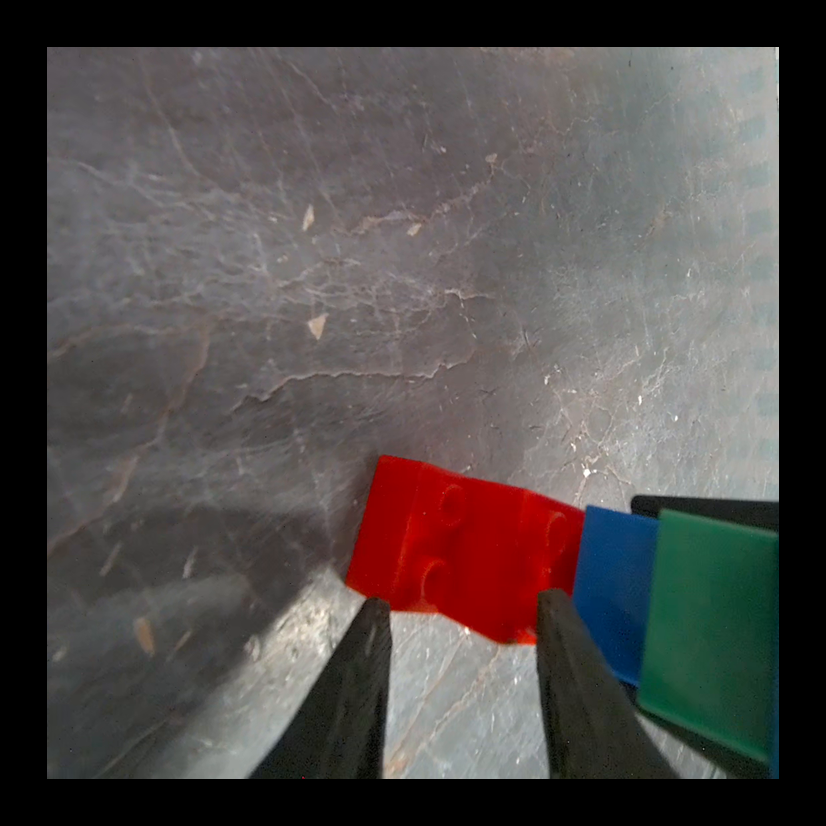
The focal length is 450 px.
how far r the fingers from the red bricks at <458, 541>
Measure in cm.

2 cm

